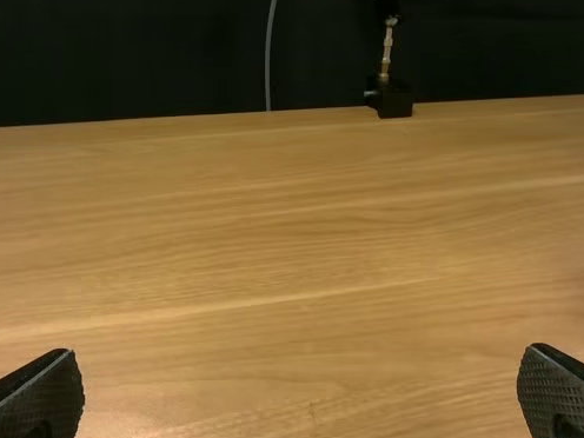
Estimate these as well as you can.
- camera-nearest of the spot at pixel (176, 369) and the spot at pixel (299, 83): spot at pixel (176, 369)
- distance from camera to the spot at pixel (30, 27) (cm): 56.4
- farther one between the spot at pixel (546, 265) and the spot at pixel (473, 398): spot at pixel (546, 265)
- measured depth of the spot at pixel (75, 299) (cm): 31.2
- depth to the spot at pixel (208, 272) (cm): 33.9
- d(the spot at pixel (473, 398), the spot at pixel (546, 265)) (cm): 15.2
